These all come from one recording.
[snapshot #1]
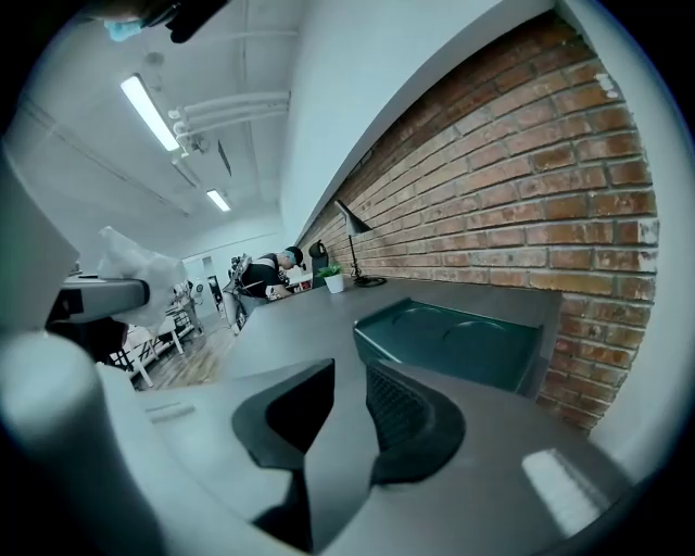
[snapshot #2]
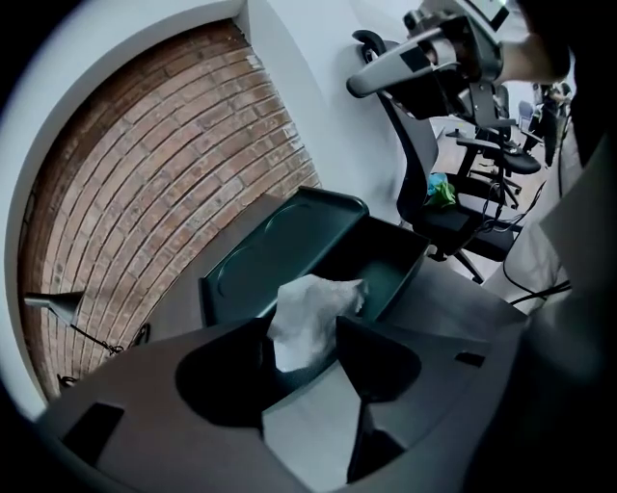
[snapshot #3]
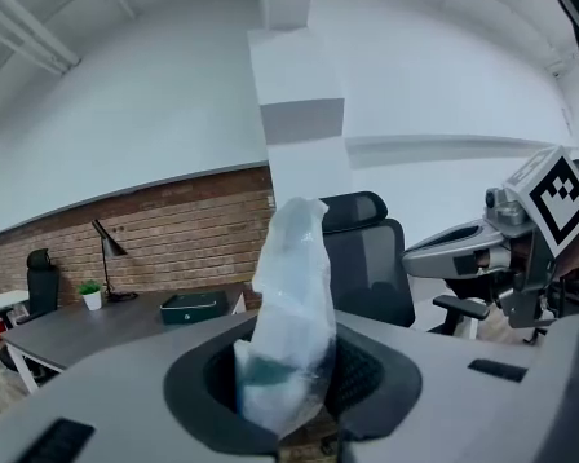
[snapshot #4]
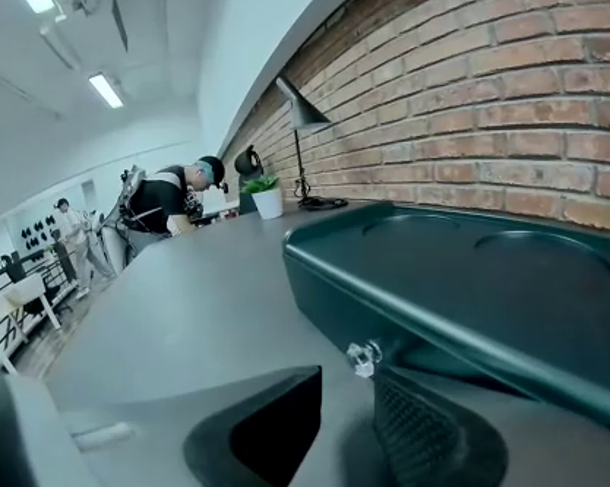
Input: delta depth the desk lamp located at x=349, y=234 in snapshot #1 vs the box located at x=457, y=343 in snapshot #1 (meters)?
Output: 0.707
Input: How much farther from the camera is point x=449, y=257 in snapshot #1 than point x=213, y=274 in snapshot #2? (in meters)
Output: 0.347
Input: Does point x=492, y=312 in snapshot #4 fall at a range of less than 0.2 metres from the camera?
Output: Yes
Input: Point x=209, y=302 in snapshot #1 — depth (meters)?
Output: 4.255
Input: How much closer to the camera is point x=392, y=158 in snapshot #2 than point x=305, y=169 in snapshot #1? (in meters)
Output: 0.771
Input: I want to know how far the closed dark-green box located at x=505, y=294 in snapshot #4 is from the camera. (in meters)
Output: 0.080
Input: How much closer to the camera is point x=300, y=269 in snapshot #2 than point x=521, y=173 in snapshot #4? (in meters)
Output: 0.155
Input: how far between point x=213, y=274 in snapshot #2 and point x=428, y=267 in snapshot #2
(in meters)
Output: 0.325
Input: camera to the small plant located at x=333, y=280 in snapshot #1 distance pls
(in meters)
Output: 0.903
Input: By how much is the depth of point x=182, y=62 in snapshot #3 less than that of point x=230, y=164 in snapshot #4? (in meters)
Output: 2.093
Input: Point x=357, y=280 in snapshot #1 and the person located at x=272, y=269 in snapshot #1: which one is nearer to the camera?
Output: point x=357, y=280 in snapshot #1
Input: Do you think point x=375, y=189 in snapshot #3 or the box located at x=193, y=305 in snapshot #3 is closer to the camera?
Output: box located at x=193, y=305 in snapshot #3
